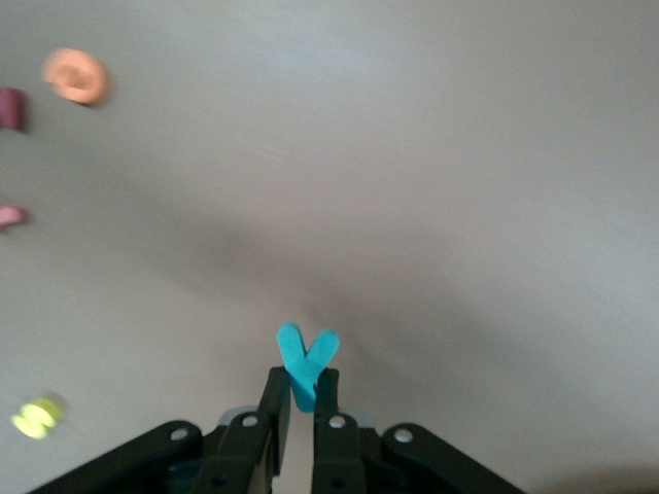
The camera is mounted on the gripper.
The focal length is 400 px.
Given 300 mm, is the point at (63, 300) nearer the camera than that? yes
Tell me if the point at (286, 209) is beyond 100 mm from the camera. yes
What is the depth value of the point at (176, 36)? 208 mm or so.
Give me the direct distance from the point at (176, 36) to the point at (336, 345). About 179 mm.
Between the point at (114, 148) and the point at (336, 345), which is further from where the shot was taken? The point at (114, 148) is further away.
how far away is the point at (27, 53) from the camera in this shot That's 214 mm.
